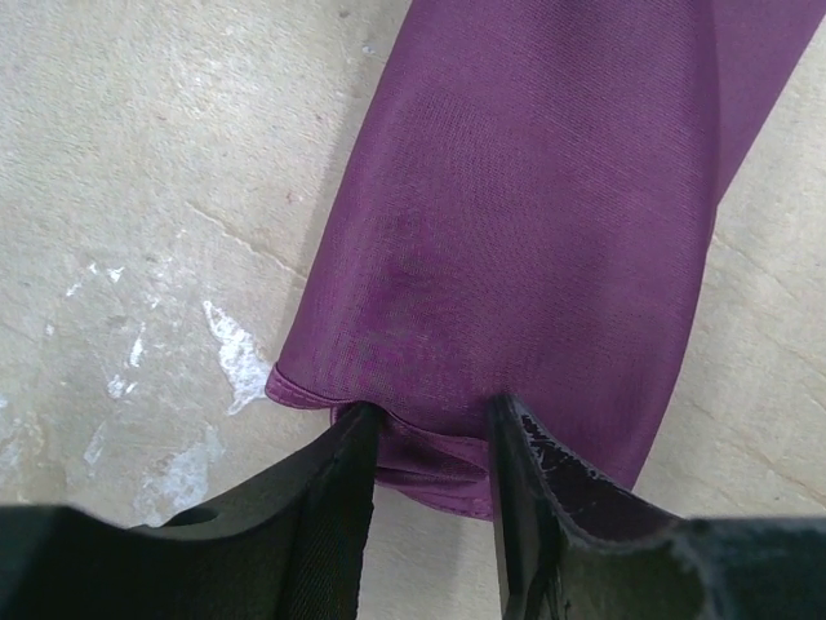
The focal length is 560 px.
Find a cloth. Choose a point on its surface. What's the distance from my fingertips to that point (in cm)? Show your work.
Where the fingertips would meet: pixel (441, 409), depth ≈ 14.8 cm
Cloth: pixel (565, 115), depth ≈ 14.0 cm
Forward = object depth - fingertip depth = 14.0 - 14.8 = -0.8 cm
Right of the fingertips ≈ 3.2 cm
Down from the fingertips ≈ -7.5 cm
Straight-line distance = √(forward² + right² + down²) = √((-0.8)² + 3.2² + (-7.5)²) = 8.2 cm
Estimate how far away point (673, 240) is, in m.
0.149
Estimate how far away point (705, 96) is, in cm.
14.5
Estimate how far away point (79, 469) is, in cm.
14.8
